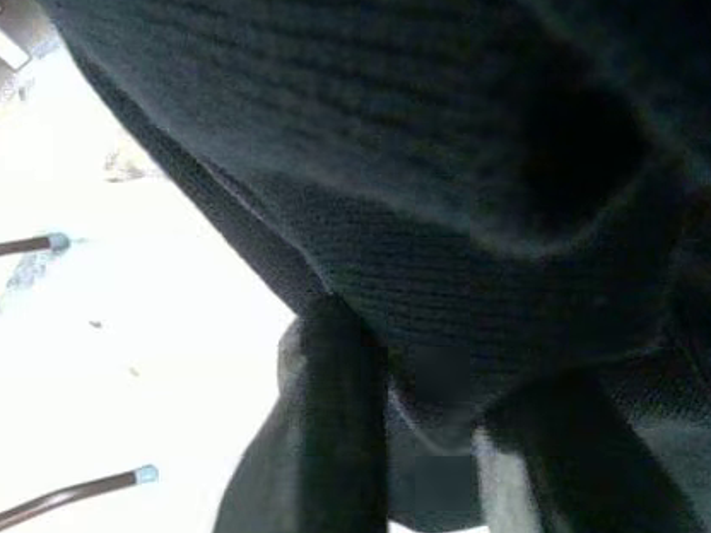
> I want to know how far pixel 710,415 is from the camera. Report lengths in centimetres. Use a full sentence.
Relative to the camera, pixel 710,415 sits at a depth of 9.1cm.
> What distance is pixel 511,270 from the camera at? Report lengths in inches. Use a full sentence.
In camera coordinates, pixel 511,270 has a depth of 2.5in.
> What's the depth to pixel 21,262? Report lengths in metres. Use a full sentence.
Looking through the camera, pixel 21,262 is about 1.127m away.
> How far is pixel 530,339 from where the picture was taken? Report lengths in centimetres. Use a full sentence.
From the viewpoint of this photo, pixel 530,339 is 6.8cm away.
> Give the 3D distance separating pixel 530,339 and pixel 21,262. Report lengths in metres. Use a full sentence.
The distance from pixel 530,339 to pixel 21,262 is 1.196m.
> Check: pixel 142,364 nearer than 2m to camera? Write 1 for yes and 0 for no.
1
